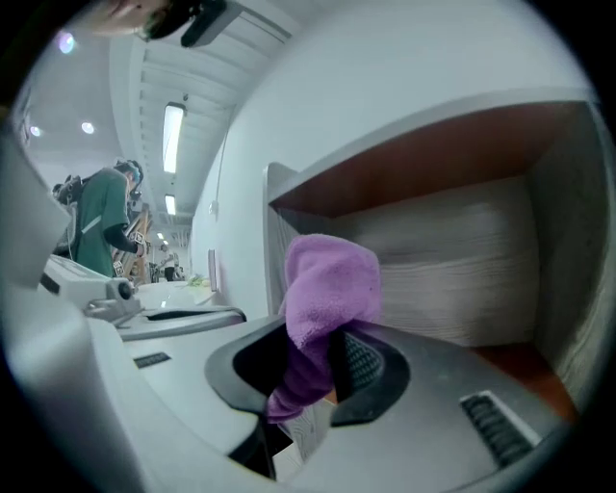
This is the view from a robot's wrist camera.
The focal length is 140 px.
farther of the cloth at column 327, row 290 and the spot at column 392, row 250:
The spot at column 392, row 250.
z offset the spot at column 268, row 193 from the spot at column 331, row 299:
0.086 metres.
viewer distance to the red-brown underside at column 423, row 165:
0.093 metres.
